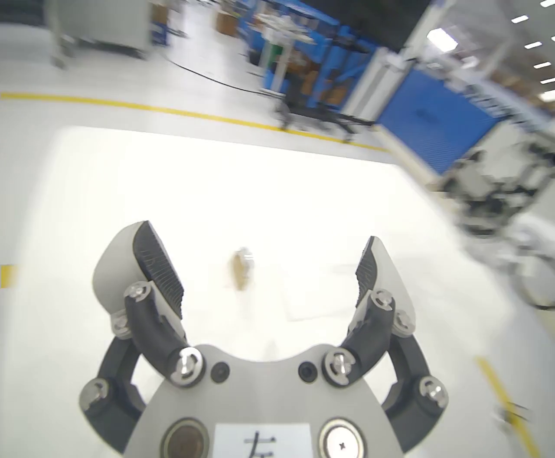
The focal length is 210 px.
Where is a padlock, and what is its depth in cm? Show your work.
Position in the image: (240, 269)
Opposite edges: (241, 247), (241, 290)
Size in pixels = 290 - 247 = 43 px
Real size ≈ 6.1 cm
Distance from the camera = focal length × real size / size in pixels = 210 × 6.1 / 43 = 29.8 cm
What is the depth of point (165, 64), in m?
2.26
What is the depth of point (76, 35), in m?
1.83
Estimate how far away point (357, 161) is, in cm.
66.6
